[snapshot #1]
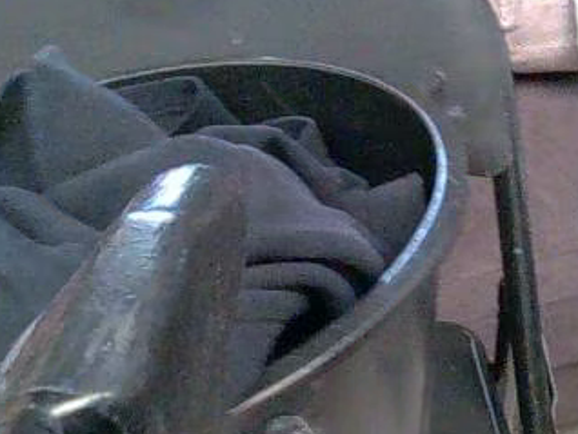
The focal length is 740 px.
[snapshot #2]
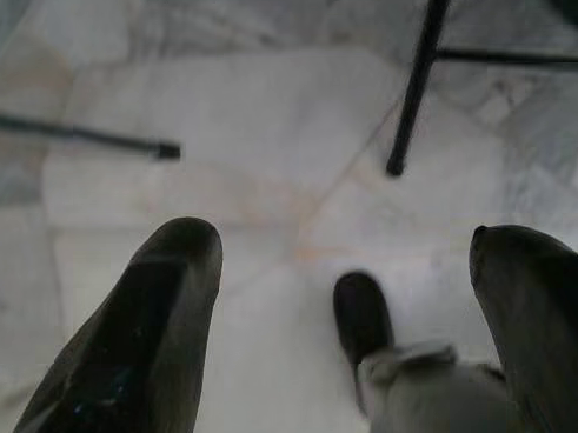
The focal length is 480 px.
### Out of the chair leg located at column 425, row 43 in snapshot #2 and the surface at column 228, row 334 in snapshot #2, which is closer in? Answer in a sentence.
Between the surface at column 228, row 334 in snapshot #2 and the chair leg located at column 425, row 43 in snapshot #2, the nearer to the camera turns out to be the chair leg located at column 425, row 43 in snapshot #2.

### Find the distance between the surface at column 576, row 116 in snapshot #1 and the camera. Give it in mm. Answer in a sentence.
The surface at column 576, row 116 in snapshot #1 is at a depth of 775mm.

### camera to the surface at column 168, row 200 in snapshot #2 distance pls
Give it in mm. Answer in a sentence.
The distance from the camera to the surface at column 168, row 200 in snapshot #2 is 681mm.

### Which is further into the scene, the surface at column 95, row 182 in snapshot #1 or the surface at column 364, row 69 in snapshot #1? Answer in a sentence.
Of the surface at column 95, row 182 in snapshot #1 and the surface at column 364, row 69 in snapshot #1, the more distant from the viewpoint is the surface at column 364, row 69 in snapshot #1.

